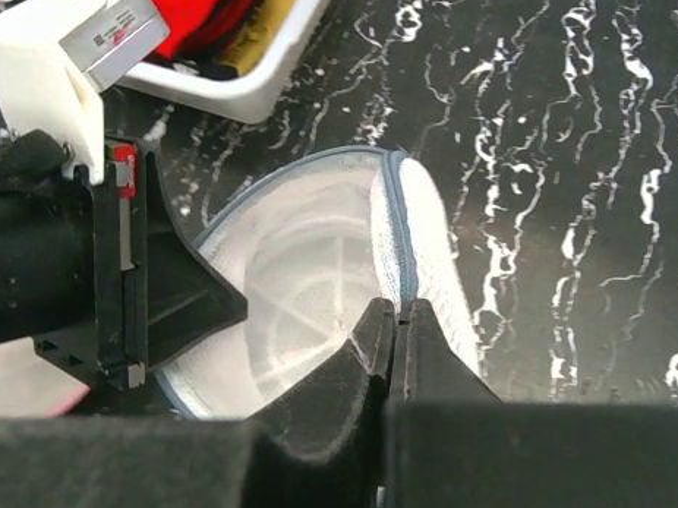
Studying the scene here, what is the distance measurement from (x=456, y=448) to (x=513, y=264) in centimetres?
47.9

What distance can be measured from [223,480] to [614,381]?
470 millimetres

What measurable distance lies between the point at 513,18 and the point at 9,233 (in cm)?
49.3

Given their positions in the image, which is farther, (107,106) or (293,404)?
(107,106)

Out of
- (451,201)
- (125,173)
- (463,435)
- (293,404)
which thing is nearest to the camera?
(463,435)

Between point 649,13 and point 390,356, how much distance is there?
591 millimetres

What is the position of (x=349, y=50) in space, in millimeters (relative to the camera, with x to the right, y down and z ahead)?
(11, -189, 590)

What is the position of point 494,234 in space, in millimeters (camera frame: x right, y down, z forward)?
(126, -15, 503)

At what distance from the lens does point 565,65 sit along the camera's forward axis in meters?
0.55

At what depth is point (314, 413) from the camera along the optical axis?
3.20 inches

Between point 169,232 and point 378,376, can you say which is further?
point 169,232

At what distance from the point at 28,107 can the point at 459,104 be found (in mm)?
386

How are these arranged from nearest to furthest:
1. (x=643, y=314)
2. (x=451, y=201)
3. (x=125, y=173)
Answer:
(x=125, y=173) → (x=643, y=314) → (x=451, y=201)

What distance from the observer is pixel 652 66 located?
539 millimetres

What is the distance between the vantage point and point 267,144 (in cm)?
56.4

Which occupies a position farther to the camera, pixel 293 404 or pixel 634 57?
pixel 634 57

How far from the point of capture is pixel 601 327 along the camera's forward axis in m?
0.46

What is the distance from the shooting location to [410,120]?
1.815ft

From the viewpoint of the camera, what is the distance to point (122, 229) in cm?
25.0

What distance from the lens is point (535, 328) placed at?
0.47 meters

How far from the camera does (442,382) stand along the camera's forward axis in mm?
91

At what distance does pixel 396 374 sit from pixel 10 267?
180 millimetres

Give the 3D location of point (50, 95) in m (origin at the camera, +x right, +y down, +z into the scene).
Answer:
(-0.099, -0.055, 0.234)
